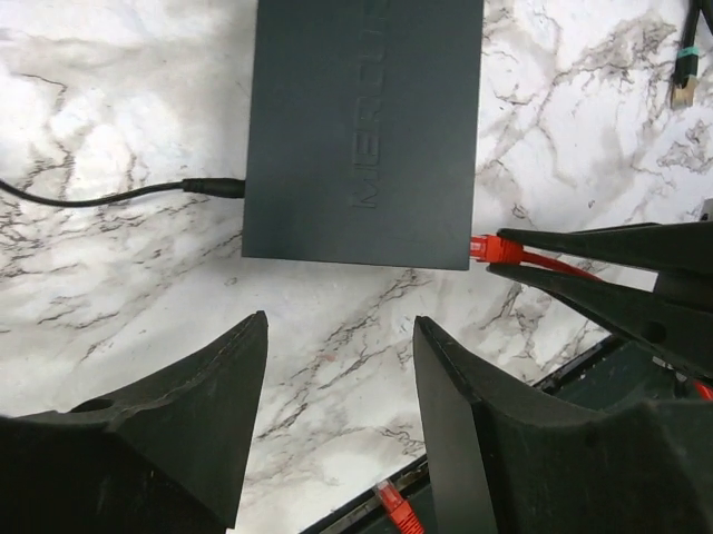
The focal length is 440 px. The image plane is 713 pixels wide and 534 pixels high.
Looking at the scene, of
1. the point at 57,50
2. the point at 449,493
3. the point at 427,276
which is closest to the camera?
the point at 449,493

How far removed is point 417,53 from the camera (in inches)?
7.23

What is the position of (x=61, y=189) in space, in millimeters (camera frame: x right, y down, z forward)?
(-123, -34, 178)

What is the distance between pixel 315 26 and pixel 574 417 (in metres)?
0.170

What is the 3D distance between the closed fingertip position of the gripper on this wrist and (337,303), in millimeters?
89

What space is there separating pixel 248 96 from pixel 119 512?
18.6 centimetres

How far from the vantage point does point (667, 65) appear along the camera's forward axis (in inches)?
12.97

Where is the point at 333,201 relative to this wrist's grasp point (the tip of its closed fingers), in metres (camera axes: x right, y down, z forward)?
(-0.004, -0.047, 0.029)

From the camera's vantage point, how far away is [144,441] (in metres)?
0.066

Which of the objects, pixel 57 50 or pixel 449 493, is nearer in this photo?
pixel 449 493

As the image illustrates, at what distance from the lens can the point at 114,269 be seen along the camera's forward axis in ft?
0.625

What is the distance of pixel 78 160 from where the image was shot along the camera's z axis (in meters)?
0.180

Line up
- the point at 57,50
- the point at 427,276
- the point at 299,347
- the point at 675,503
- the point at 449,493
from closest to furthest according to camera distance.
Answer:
the point at 675,503
the point at 449,493
the point at 57,50
the point at 299,347
the point at 427,276

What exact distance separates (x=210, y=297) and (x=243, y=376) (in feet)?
0.326

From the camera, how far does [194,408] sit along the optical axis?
0.085 meters

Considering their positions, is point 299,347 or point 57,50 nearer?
point 57,50

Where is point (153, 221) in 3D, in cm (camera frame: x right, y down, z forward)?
(-9.3, -2.3, 19.5)

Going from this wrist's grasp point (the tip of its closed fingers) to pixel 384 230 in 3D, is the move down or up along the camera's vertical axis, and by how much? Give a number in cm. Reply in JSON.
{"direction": "up", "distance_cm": 3.6}

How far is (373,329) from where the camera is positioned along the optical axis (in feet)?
0.819

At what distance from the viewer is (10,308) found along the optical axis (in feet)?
0.578

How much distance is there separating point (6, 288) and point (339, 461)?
0.183 m

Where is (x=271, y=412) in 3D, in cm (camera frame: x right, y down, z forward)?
(-4.7, 7.4, 23.0)

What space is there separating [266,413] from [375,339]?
72 millimetres

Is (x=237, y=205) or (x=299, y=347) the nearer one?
(x=237, y=205)

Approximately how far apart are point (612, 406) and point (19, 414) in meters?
0.392

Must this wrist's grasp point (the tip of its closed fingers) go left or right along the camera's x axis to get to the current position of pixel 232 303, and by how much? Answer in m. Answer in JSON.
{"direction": "left", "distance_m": 0.056}

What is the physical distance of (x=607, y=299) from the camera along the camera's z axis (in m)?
0.172
